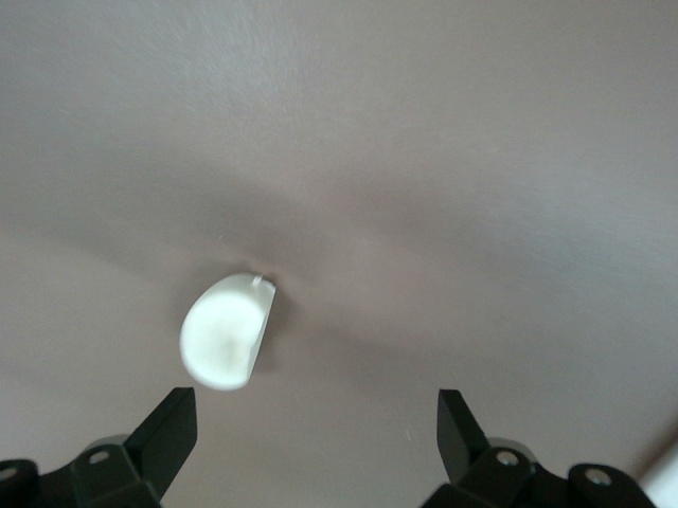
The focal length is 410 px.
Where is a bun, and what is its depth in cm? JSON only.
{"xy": [228, 331], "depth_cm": 22.4}
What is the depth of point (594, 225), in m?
0.229
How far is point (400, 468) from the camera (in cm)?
28.3
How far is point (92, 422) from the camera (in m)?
0.280
